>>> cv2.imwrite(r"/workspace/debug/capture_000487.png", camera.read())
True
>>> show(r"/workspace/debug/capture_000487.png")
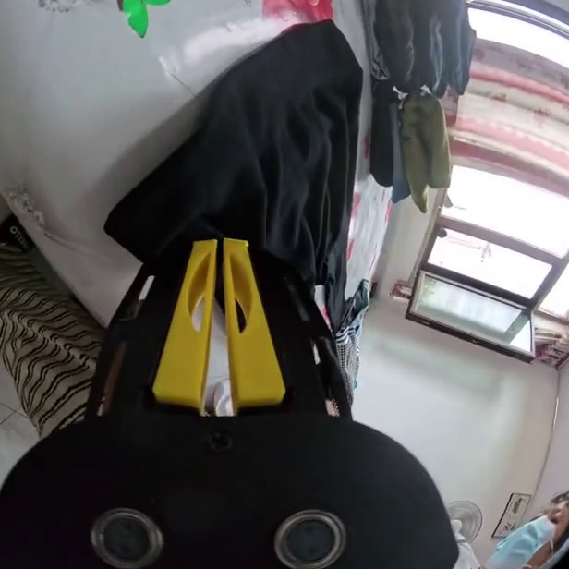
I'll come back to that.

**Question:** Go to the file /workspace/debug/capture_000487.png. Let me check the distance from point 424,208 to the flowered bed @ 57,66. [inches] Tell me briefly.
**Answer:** Roughly 36.7in.

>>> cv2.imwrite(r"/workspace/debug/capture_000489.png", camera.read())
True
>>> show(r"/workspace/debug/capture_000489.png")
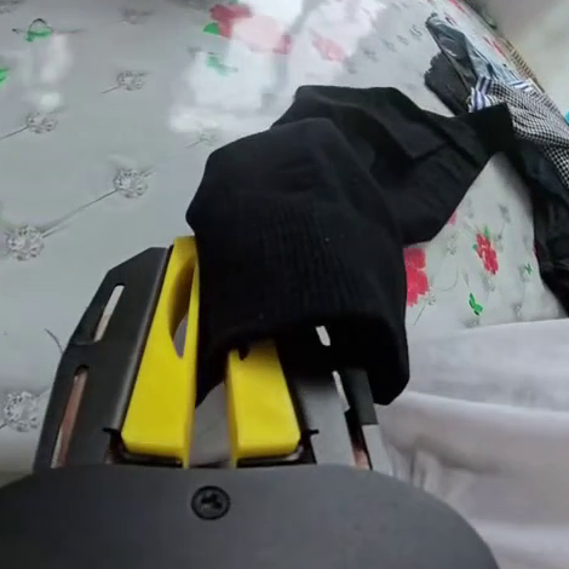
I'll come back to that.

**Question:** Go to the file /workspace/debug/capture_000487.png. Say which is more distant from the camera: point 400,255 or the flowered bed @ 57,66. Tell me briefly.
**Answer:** Point 400,255, it's more distant.

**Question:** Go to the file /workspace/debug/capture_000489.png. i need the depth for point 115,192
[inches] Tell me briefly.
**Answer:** I'd say 12.5in.

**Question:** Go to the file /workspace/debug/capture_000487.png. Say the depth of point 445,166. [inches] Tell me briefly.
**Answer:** Depth: 26.2in.

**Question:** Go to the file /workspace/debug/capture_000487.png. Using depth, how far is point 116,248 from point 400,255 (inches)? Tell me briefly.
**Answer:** They're about 113.2in apart.

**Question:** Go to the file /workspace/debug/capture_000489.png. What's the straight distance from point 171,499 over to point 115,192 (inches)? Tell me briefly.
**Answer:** Close to 13.3in.

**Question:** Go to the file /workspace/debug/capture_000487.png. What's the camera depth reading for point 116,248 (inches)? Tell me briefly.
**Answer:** Somewhere near 5.6in.

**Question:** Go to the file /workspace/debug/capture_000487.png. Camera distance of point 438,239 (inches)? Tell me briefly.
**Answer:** Maybe 98.9in.

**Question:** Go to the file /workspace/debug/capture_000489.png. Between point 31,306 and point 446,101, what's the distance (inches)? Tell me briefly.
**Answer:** approx 39.0in

